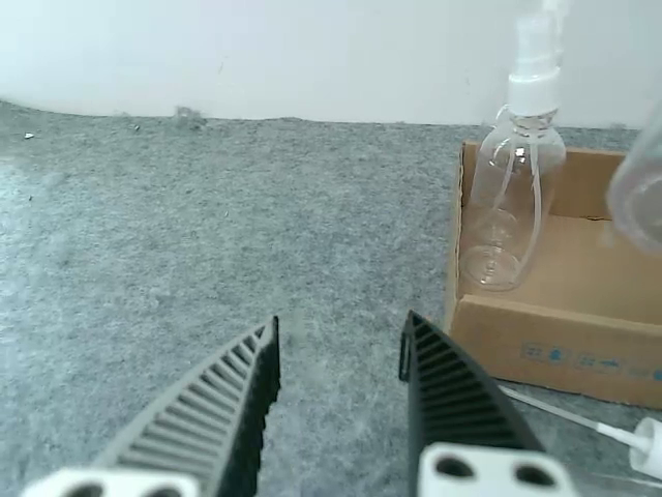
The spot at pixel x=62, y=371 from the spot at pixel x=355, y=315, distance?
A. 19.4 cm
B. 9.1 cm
A
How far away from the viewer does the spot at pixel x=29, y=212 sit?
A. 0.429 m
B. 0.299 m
A
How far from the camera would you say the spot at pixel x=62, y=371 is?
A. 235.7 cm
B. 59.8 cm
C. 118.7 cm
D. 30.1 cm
D
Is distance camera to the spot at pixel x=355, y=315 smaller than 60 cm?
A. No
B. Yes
B
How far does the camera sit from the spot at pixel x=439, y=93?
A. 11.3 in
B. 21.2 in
B
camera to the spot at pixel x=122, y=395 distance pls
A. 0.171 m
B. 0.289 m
B
